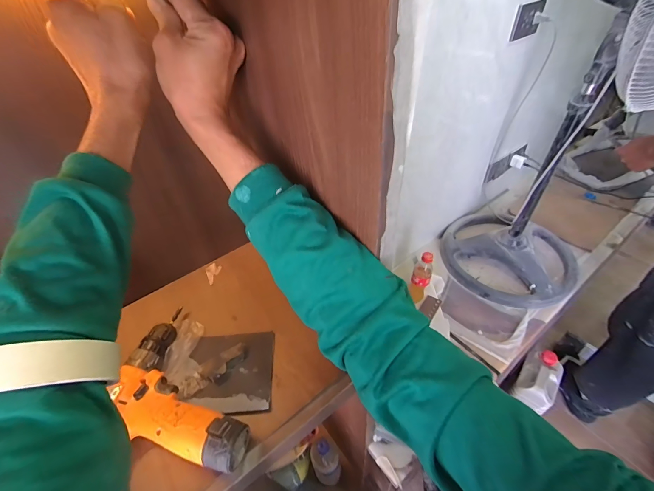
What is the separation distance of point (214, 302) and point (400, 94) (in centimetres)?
45.1

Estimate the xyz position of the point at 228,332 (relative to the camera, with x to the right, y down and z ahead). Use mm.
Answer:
(-152, 135, 492)

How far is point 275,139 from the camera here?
0.342 meters

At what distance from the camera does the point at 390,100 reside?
0.196 m

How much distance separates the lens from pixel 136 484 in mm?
355

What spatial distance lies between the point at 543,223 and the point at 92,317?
1532mm

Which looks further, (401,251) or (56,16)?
(401,251)

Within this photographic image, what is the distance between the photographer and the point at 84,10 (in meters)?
0.259

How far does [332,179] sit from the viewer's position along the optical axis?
286mm

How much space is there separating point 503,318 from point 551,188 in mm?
699

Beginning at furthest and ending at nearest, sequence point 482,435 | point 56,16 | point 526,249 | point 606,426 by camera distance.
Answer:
point 606,426 → point 526,249 → point 56,16 → point 482,435

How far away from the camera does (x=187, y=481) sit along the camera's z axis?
0.359 metres

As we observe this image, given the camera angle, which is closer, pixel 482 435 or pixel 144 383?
pixel 482 435

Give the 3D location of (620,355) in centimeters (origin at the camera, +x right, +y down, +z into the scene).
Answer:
(74.2, 27.7, 80.5)

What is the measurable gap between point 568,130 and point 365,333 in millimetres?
822

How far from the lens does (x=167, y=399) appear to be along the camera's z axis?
387 millimetres

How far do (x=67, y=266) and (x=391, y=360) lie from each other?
241 mm

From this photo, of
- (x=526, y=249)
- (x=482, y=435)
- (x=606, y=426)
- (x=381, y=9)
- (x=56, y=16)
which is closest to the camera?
(x=381, y=9)

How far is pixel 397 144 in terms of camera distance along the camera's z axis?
0.222 metres

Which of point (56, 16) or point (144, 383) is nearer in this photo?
point (56, 16)

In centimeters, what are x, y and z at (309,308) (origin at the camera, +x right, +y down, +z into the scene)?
(-1.6, 5.7, 29.0)

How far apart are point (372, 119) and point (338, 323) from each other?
0.165m

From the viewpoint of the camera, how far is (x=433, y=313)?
93.4 centimetres
